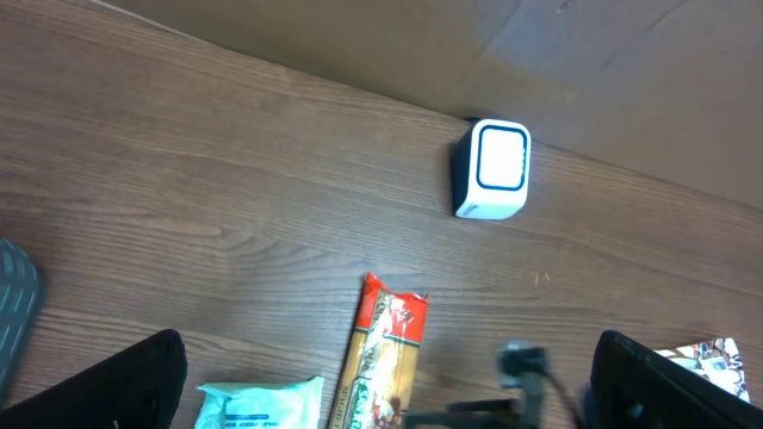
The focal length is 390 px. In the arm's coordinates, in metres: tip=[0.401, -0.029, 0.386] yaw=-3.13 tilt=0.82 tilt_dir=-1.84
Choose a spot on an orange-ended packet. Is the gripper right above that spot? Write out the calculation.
Orange-ended packet: at (388, 333)
Where the gripper would land: (288, 345)
Error right in the picture ≈ 0.111 m
Error up in the picture ≈ 0.015 m
Picture right, in the arm's axes = (cos(yaw), sin(yaw)) = (cos(-3.13), sin(-3.13)) = (-1.000, -0.012)
Picture up, in the arm's axes = (-sin(yaw), cos(yaw)) = (0.012, -1.000)
Move = error right × picture right + error up × picture up = 0.111 × (-1.000, -0.012) + 0.015 × (0.012, -1.000) = (-0.111, -0.016) m
New position = tip + move = (0.401, -0.029) + (-0.111, -0.016) = (0.290, -0.045) m
Distance to move = √((-0.111)² + (-0.016)²) = 0.112 m
Lined up (within 0.02 m)? 0.112 ≥ 0.02, so no
